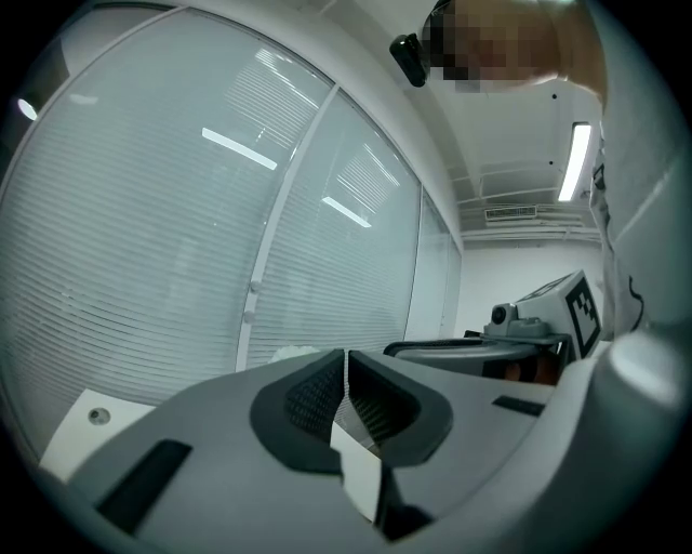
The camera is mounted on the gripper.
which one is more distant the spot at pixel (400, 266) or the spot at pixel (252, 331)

The spot at pixel (400, 266).

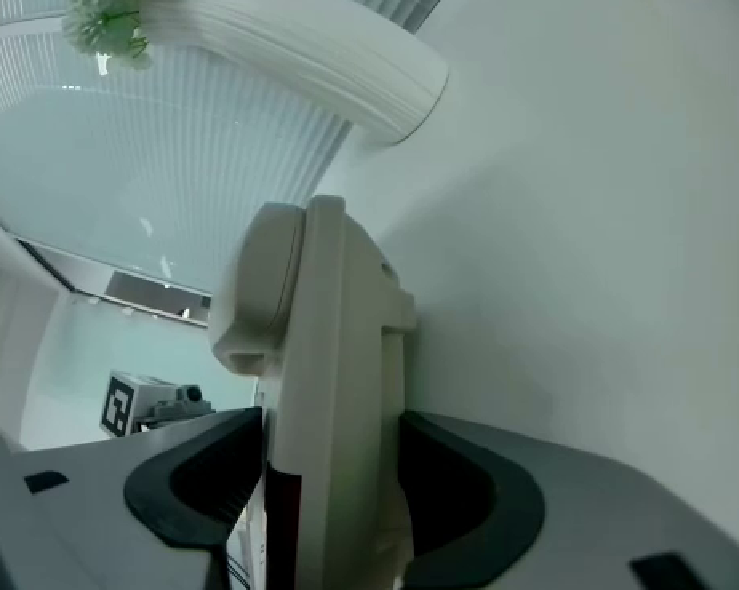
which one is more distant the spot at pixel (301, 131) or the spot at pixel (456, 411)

The spot at pixel (301, 131).

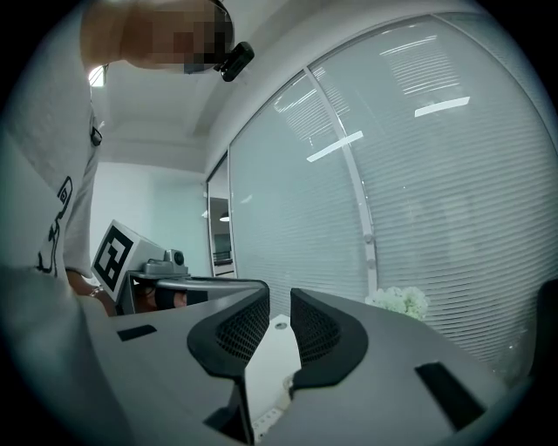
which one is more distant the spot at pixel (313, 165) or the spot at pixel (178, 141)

The spot at pixel (178, 141).

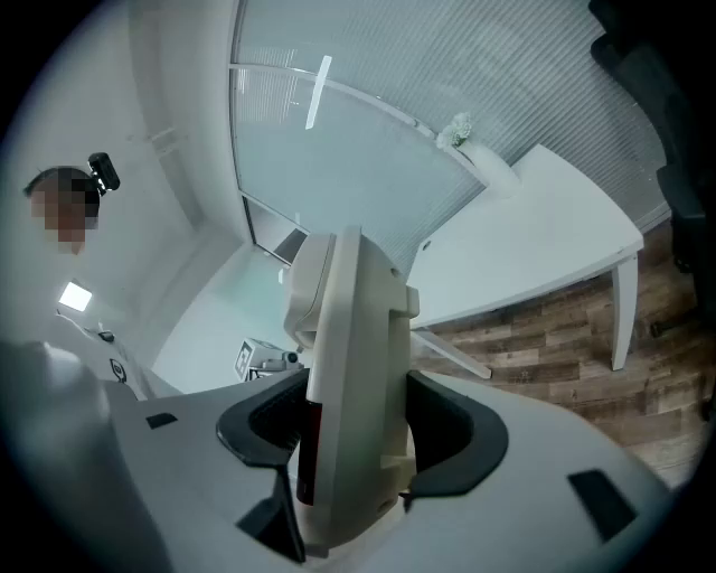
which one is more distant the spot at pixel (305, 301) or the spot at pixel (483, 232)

The spot at pixel (483, 232).

